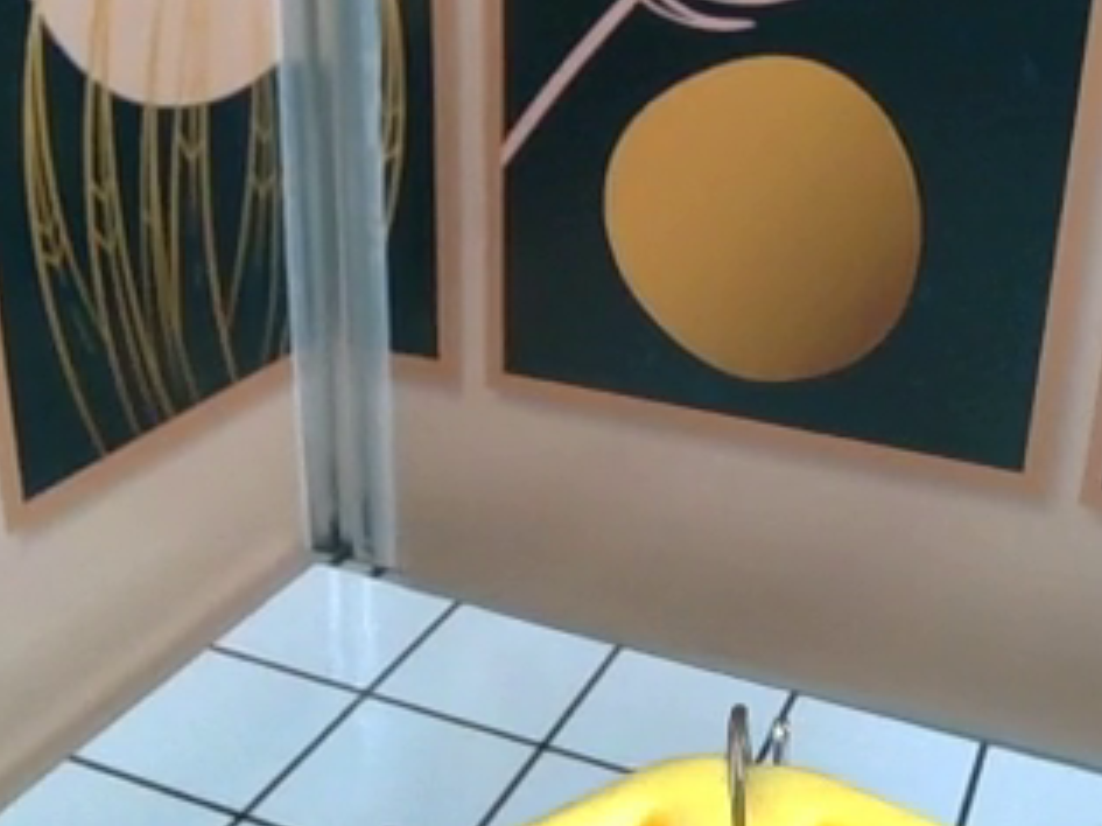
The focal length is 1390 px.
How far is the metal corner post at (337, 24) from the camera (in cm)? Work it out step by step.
Physical size ≈ 5.2 cm
Opposite edges: (280, 26), (374, 23)
Size in the image = √((374 - 280)² + (26 - 23)²) = 94 px
Depth = focal length · physical size / size in the image = 1390 · 5.2 / 94 = 76.9 cm
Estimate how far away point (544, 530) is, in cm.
85.6
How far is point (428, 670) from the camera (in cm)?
72.6
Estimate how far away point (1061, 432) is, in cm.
72.6
